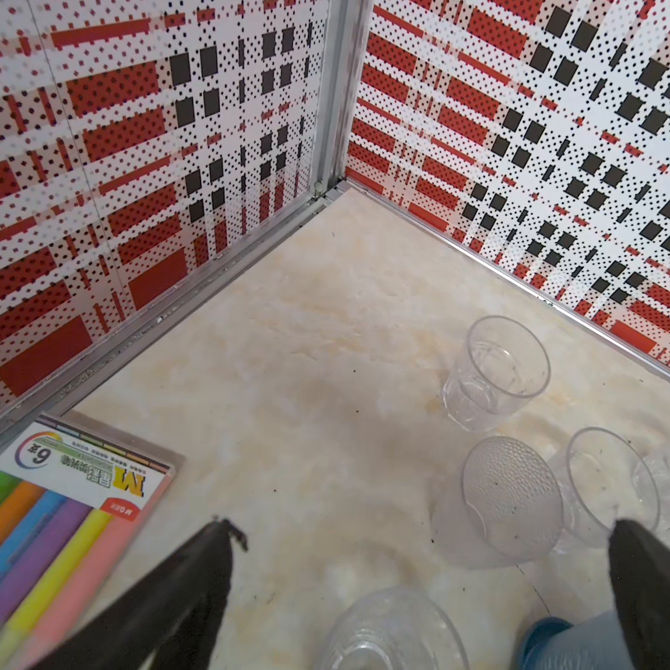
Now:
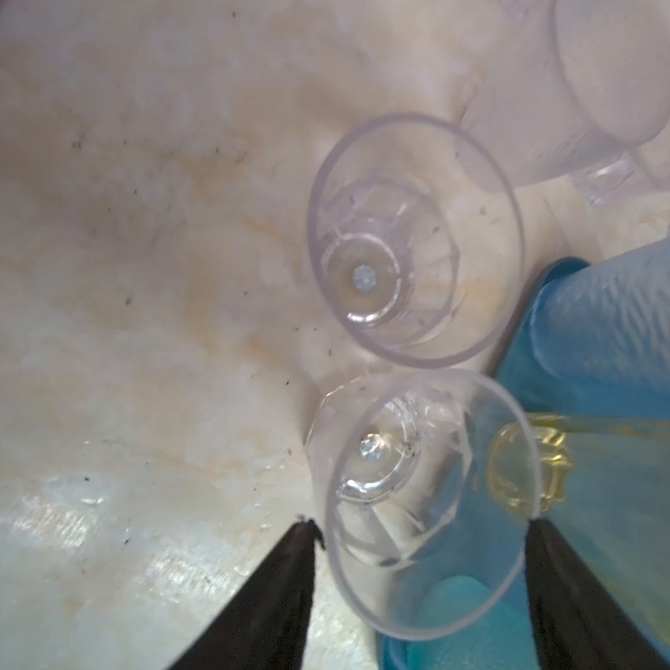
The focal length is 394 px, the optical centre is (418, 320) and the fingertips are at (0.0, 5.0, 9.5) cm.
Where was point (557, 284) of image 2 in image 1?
[541, 648]
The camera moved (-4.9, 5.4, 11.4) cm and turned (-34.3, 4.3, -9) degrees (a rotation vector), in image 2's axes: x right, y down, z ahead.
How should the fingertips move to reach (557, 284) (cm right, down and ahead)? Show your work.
Same point in image 1: (541, 648)
Lens distortion: small
Without the rotation = (541, 648) rotated by (34.3, -4.3, 9) degrees = (460, 365)
Shift in x = 460 - 557 = -97 px
Pixels from centre = 460 - 418 = 42 px
Depth = (focal length * move right - pixels from centre * move ahead) / shift = (394 * (-4.9) - 42 * 11.4) / (-97) = (-1930.6 - 478.8) / (-97) = -2409.4 / (-97) = 24.8 cm
Right of the camera ~ 8.7 cm
Down from the camera ~ -2.1 cm
Offset = (right, down, depth) - fingertips = (8.7, -2.1, 24.8) - (0.0, 5.0, 9.5) = (8.7, -7.1, 15.3) cm
Would the fingertips close on that exact spot? no
